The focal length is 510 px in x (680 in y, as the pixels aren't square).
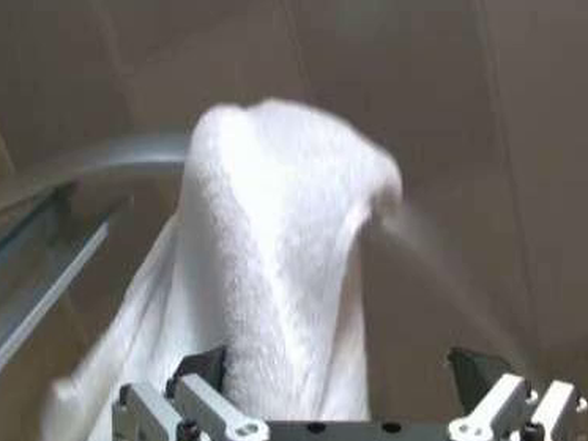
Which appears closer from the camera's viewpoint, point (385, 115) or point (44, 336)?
point (385, 115)

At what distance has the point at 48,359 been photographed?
3.231 feet

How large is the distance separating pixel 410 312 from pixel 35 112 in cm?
71.2

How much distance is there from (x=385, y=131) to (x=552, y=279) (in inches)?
13.65

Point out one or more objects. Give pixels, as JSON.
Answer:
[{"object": "white towel", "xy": [264, 252]}]

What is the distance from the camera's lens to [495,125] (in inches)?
31.22

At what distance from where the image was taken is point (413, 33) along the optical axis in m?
0.770

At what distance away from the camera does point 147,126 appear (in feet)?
2.901

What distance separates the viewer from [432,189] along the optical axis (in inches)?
33.16

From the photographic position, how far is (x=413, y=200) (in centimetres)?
84.2

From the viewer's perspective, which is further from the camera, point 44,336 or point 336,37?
point 44,336

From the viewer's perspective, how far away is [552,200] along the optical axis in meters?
0.815

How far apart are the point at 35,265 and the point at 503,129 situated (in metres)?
0.665

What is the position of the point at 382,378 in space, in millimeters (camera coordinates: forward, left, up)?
(959, -165, -221)

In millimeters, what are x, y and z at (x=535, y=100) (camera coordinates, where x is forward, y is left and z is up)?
(772, -373, 140)

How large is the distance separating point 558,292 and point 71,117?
0.873 meters

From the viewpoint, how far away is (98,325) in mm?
1036
